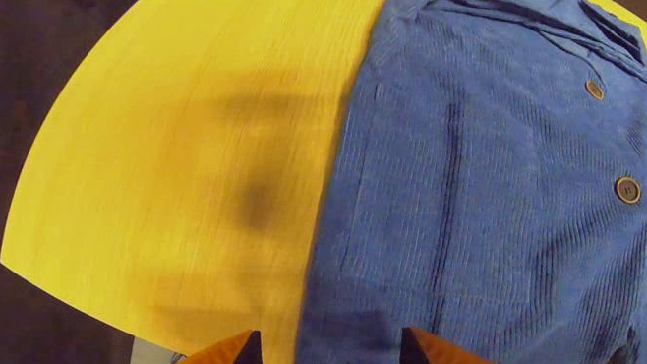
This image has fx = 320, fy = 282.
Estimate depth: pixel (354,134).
Around 20.5 cm.

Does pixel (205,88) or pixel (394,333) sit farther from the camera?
Pixel (205,88).

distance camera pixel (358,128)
Around 20.7 cm.

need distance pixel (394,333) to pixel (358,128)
Around 14.8 cm.

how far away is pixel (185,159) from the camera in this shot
Around 20.8 cm.

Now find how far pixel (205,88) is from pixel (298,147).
Around 10.3 cm.

